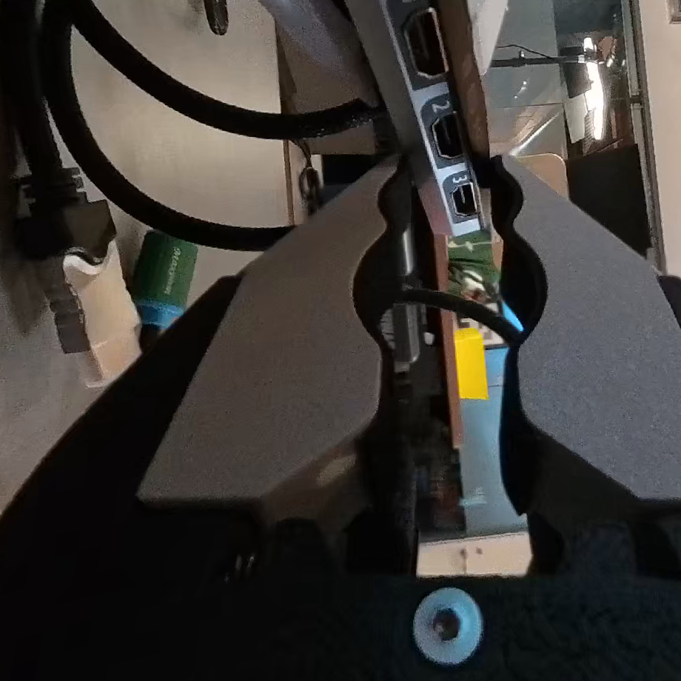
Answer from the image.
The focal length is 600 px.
the spot at column 645, row 223 depth estimate ... 1441 mm.
camera depth of the spot at column 76, row 235 ... 161 mm.
the spot at column 410, row 528 depth (from camera) ... 214 mm.
